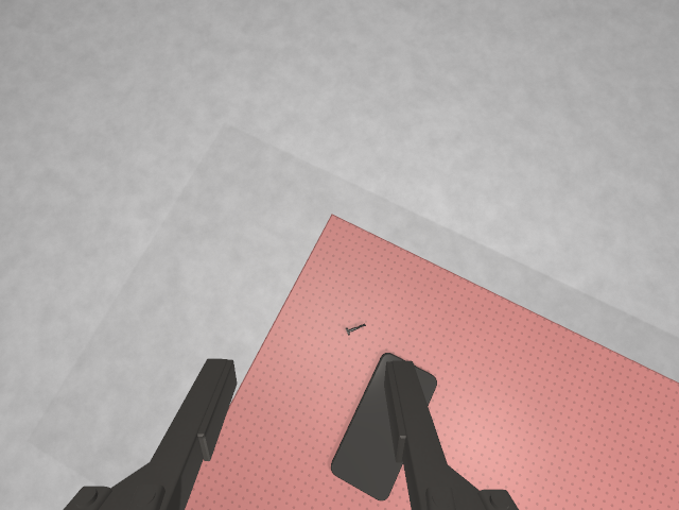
farther from camera (the bolt at pixel [354, 328] vs the surface at [463, 135]) - The surface at [463, 135].
farther from camera (the phone at pixel [372, 437] vs the surface at [187, 211]) - The surface at [187, 211].
farther from camera (the surface at [530, 39] vs the surface at [297, 316]) - The surface at [530, 39].
the surface at [246, 14] depth estimate - 49.3 inches.
distance camera to the surface at [340, 210] - 43.5 inches.
